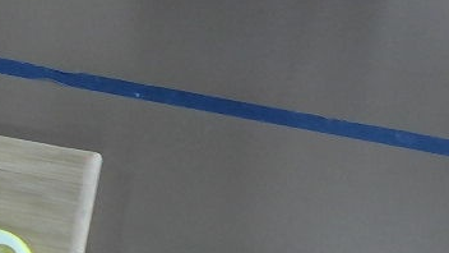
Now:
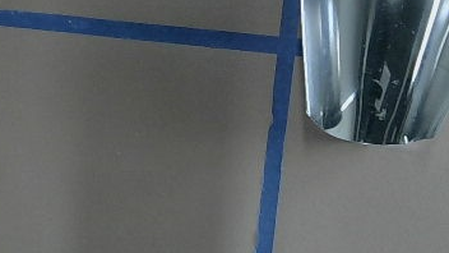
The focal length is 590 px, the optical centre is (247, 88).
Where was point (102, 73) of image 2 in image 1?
[426, 187]
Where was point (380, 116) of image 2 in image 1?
out of view
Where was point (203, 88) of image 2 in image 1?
out of view
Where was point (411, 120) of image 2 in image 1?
out of view
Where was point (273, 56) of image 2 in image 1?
out of view
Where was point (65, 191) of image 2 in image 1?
out of view
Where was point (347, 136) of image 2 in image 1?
out of view
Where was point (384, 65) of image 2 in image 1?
out of view
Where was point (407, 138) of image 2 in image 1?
out of view
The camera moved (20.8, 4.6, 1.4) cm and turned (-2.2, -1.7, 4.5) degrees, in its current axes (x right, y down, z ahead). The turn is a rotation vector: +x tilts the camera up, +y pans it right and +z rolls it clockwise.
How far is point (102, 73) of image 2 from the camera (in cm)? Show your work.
In image 1: (426, 187)
Lens distortion: small
Without the rotation = (426, 187) rotated by (2.2, 1.7, -4.5) degrees = (451, 150)
Shift in x = 451 - 102 = 349 px
Pixels from centre = 451 - 247 = 204 px
Depth = (focal length * move right - pixels from centre * move ahead) / shift = (590 * 20.8 - 204 * 1.4) / 349 = (12272 - 285.6) / 349 = 11986.4 / 349 = 34.3 cm
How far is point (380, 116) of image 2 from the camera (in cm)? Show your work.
In image 1: out of view, so can't triangulate
Depth ~ 31.3 cm
